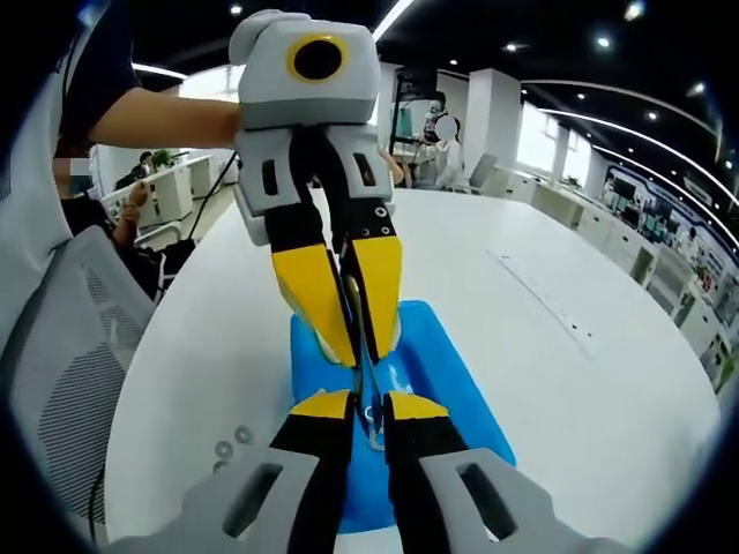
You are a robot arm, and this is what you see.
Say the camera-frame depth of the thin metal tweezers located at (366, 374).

About 0.096 metres

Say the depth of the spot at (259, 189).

About 0.095 metres

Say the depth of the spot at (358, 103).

About 0.109 metres

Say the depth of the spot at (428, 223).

About 0.537 metres

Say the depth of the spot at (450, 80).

About 3.285 metres

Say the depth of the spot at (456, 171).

About 1.993 metres

